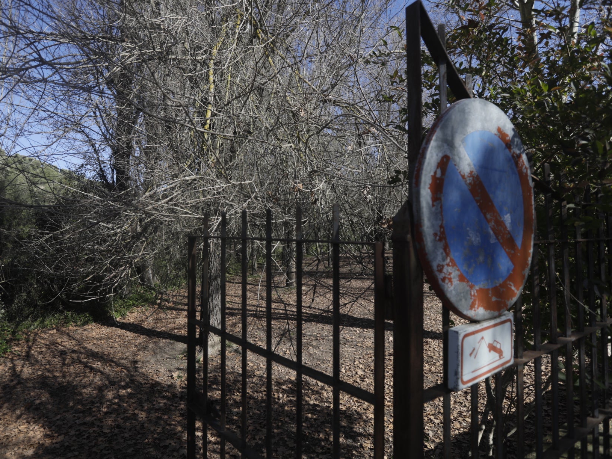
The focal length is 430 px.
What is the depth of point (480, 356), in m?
1.33
